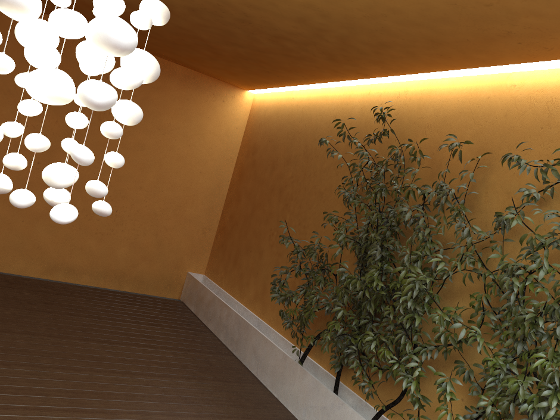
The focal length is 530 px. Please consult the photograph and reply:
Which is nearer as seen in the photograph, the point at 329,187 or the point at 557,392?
the point at 557,392

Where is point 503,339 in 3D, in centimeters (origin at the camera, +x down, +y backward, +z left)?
(73, -299, -126)

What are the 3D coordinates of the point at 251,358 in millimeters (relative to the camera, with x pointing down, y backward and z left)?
(1480, -5233, 281)

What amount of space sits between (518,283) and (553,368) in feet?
1.72

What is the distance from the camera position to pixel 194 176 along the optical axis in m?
7.05

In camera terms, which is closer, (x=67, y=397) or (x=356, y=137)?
(x=67, y=397)

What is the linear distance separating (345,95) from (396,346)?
271 cm

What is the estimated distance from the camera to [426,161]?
414 centimetres

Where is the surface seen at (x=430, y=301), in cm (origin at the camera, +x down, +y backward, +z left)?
(60, -349, -99)

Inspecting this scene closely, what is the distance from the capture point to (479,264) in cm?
324

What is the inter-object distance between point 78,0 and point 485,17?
148 inches

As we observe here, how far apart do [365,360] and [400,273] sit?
28.1 inches

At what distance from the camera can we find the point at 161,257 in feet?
23.0

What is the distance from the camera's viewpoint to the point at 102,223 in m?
6.58

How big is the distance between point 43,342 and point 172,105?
3.43 m

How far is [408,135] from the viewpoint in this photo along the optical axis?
4.39 meters

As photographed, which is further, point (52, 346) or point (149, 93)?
point (149, 93)

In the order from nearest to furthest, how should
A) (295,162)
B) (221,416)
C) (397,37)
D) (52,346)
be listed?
(397,37)
(221,416)
(52,346)
(295,162)

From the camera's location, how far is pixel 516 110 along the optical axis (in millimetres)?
3535

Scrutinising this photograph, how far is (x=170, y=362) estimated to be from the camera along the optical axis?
481 cm

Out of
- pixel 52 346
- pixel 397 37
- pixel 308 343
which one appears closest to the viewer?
pixel 397 37

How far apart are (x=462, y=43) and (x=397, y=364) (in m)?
2.09

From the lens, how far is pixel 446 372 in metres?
3.53
